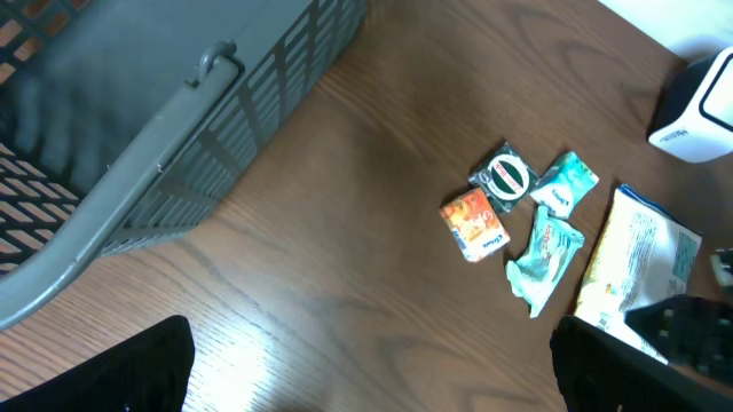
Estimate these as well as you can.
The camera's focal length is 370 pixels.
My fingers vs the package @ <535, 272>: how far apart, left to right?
19.8 cm to the right.
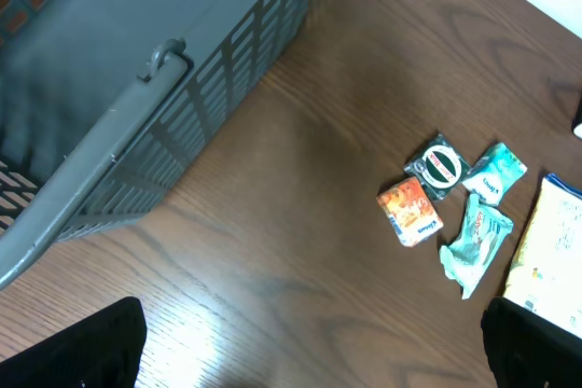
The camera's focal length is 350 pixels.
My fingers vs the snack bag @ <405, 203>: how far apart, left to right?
11.7 cm to the right.
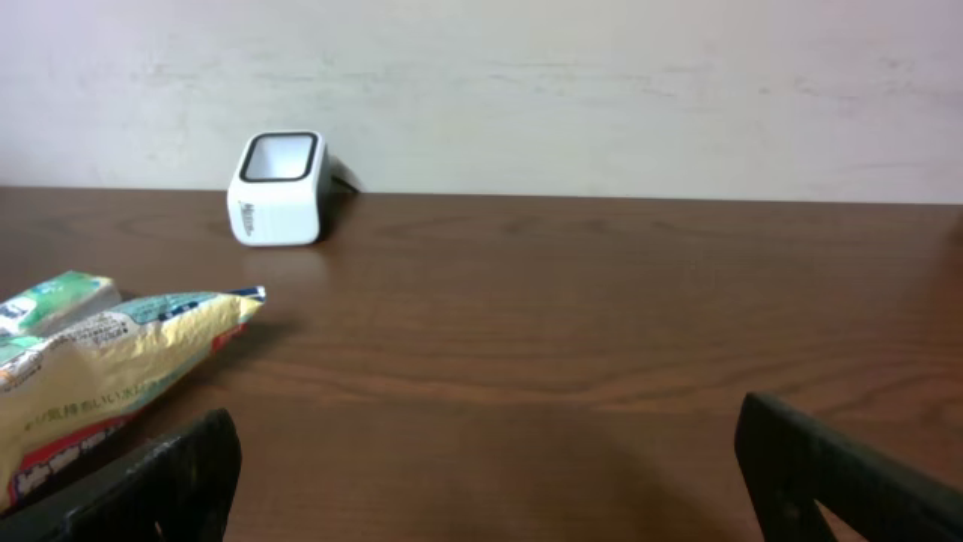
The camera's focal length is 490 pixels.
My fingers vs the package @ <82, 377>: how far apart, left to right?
20.4 cm to the left.
